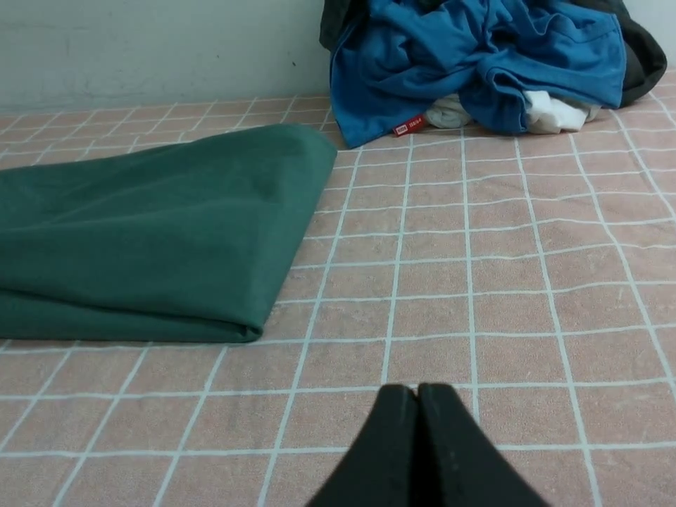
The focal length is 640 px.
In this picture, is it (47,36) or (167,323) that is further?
(47,36)

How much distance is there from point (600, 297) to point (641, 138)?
0.236 meters

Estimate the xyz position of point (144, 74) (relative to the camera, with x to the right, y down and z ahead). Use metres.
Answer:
(-0.231, -0.214, 0.798)

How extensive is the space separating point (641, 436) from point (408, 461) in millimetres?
239

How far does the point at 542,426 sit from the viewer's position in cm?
29.4

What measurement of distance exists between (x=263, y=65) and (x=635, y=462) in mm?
622

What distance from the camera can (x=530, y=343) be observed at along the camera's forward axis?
343 millimetres

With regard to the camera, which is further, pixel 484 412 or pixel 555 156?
pixel 555 156

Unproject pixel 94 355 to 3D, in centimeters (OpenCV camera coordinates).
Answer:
(-14.6, 6.2, 40.1)

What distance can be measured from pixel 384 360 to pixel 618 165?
0.281 m

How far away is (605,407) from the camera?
0.978 feet

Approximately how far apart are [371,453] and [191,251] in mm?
340

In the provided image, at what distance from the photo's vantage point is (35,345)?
16.52 inches

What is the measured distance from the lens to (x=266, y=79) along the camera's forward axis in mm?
772

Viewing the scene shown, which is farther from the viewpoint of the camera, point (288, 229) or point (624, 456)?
point (288, 229)

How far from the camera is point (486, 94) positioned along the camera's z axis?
0.565m

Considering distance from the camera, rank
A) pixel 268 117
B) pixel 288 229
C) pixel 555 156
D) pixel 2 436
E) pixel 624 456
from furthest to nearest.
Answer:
pixel 268 117, pixel 555 156, pixel 288 229, pixel 2 436, pixel 624 456

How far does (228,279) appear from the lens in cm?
39.4

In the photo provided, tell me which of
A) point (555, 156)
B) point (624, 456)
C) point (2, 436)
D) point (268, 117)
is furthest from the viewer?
point (268, 117)

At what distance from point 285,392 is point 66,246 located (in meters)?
0.183

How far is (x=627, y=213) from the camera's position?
439 millimetres

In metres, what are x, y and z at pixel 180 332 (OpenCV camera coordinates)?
(-0.093, 0.047, 0.390)

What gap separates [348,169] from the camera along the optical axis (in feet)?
1.862
